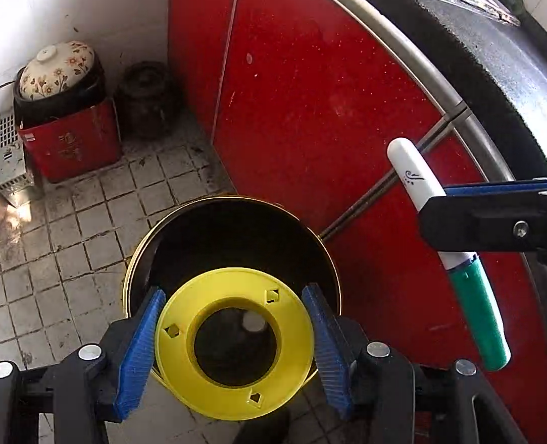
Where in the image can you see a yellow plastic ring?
(178, 356)

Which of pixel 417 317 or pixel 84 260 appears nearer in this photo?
pixel 417 317

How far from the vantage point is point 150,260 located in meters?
0.339

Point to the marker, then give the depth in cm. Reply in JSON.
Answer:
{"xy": [416, 176], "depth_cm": 10.5}

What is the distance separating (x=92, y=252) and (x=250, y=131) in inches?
21.76

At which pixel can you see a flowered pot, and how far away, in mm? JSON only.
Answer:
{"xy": [62, 108], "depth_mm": 583}

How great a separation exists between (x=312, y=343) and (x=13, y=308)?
914 millimetres

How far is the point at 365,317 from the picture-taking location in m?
0.464

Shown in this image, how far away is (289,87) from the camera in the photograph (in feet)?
1.381

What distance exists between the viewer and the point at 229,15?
1.541ft

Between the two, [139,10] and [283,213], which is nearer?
[283,213]

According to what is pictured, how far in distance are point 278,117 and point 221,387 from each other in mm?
447

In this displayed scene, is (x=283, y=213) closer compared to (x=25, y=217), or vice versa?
(x=283, y=213)

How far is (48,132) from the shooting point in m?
0.604

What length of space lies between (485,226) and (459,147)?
19.7 cm

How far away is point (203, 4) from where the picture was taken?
0.531 metres

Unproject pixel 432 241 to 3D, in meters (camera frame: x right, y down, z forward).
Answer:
(0.054, 0.007, 0.096)

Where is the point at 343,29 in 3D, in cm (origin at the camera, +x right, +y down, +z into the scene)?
(8.2, -20.5, 28.3)

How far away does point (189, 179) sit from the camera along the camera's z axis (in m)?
0.916

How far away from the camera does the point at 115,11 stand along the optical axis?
0.642 metres
